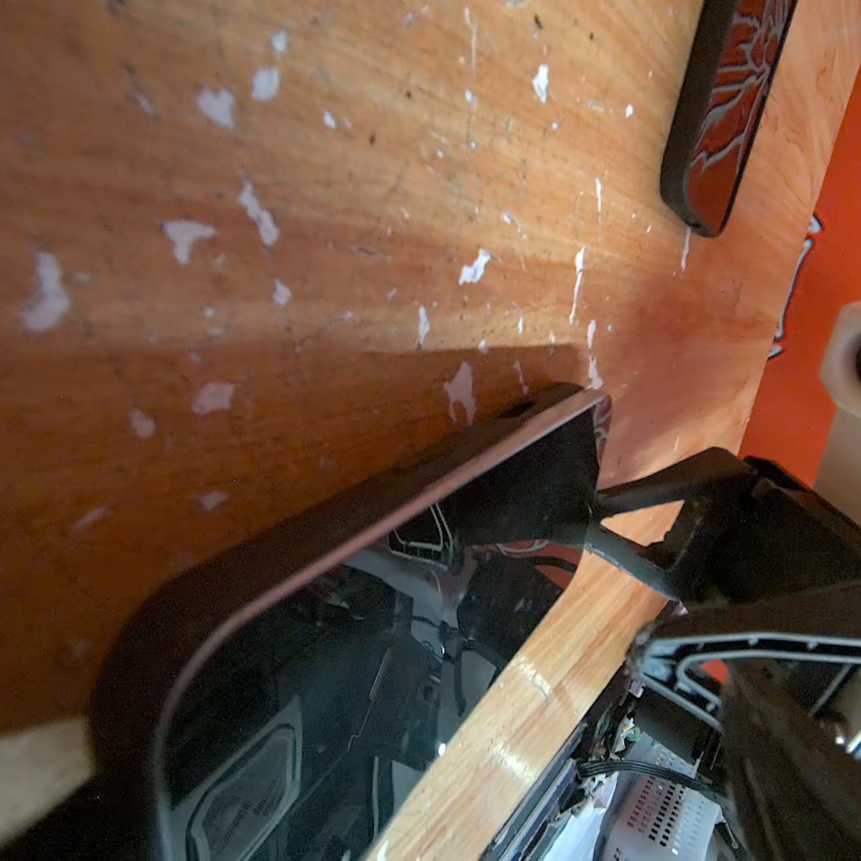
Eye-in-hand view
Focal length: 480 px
To aim directly at the dark phone @ (714, 82), the end effector must shift, in its own camera frame, up.
The left/right gap between the gripper fingers and the dark phone @ (714, 82) measures 8.8 centimetres right.
Looking down the gripper's axis, the fingertips are behind the dark phone @ (714, 82) by 14.1 centimetres.
